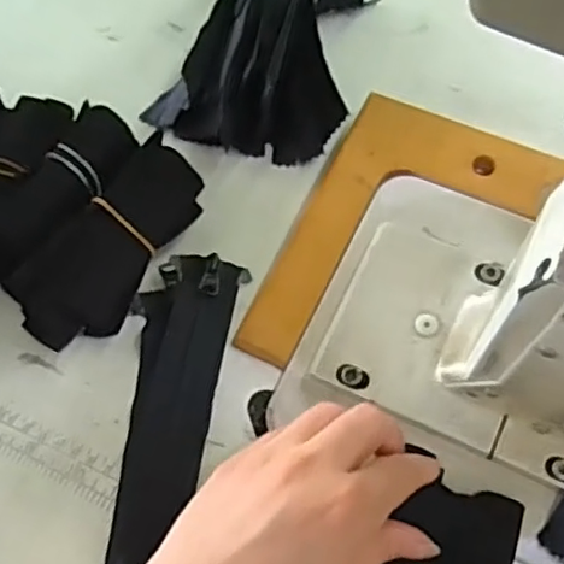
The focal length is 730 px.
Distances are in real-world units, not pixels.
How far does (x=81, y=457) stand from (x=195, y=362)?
78mm

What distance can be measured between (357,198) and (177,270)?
11.6 centimetres

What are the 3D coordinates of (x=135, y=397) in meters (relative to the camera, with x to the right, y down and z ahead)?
(-0.080, 0.063, 0.403)

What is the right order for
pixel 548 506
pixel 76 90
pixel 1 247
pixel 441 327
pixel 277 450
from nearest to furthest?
1. pixel 277 450
2. pixel 548 506
3. pixel 441 327
4. pixel 1 247
5. pixel 76 90

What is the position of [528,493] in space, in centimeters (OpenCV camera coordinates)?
(12.2, 10.4, 35.8)

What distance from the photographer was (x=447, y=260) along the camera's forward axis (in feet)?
1.338

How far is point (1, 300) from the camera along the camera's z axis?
43.3cm

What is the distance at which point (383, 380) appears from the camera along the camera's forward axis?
38.4 cm

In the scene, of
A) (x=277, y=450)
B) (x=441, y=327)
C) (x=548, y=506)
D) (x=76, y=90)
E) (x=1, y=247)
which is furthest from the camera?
(x=76, y=90)

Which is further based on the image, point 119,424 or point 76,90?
point 76,90

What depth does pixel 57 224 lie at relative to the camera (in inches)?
16.37

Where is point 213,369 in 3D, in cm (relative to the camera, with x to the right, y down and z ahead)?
(-3.8, 4.9, 40.8)

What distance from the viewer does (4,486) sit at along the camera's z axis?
14.87 inches

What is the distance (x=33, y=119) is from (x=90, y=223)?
97 mm

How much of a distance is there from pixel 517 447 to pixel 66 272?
256mm

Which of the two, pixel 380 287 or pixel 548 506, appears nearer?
pixel 548 506

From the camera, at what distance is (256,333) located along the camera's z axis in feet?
1.363

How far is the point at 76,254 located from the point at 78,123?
0.095 metres

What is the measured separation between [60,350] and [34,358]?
0.77 inches

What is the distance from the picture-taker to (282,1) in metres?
0.483

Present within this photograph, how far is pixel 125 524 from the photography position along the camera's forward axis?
365mm

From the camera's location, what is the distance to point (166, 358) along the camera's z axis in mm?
409

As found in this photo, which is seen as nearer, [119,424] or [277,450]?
[277,450]
